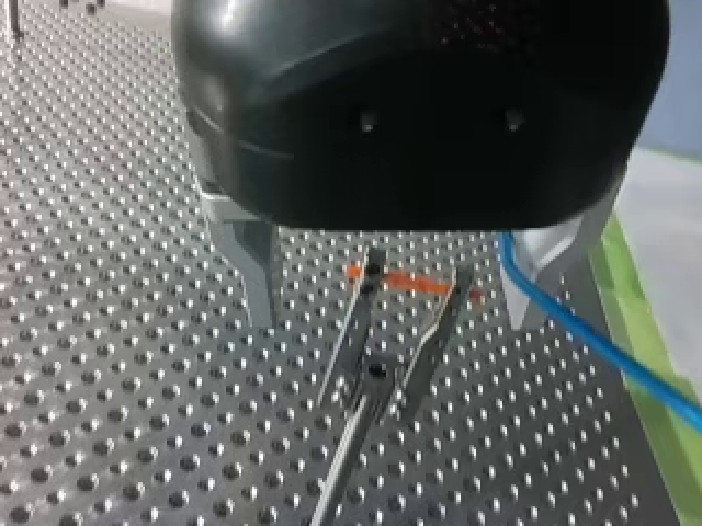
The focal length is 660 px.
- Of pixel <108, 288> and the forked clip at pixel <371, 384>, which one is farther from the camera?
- Pixel <108, 288>
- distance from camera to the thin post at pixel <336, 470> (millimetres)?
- 239 millimetres
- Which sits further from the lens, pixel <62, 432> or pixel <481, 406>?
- Pixel <481, 406>
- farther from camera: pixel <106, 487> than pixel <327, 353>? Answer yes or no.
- No
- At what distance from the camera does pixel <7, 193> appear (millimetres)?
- 442 millimetres
